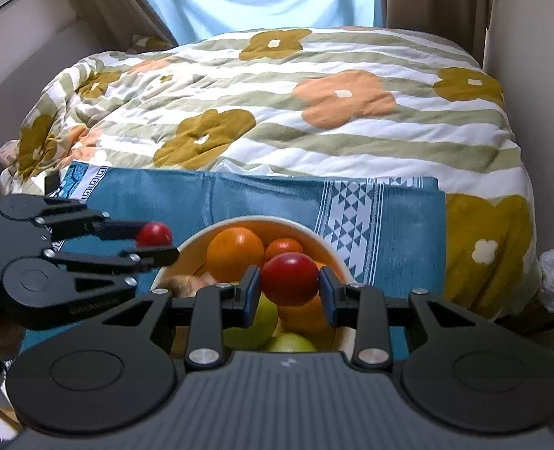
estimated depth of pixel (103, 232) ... 0.204 m
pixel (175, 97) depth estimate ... 0.923 m
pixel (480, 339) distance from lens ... 0.055 m
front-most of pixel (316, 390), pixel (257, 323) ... pixel (316, 390)
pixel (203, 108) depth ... 0.846 m
